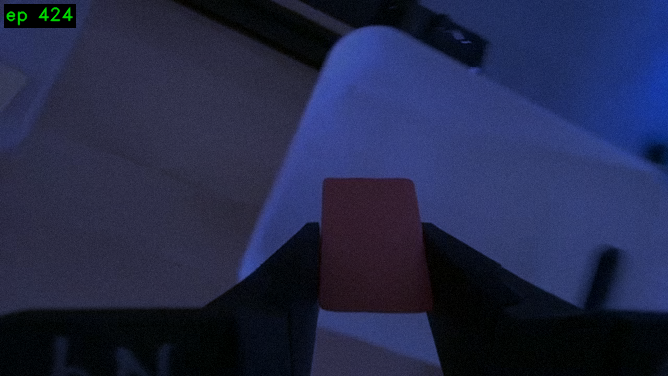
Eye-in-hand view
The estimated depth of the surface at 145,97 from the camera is 0.20 m.
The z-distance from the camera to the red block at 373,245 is 0.10 m.
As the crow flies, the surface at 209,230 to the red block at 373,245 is 0.14 m.
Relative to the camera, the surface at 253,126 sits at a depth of 0.22 m.
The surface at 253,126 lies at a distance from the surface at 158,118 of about 0.06 m.
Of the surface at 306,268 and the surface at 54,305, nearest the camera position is the surface at 306,268.
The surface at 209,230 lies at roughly 0.21 m from the camera.
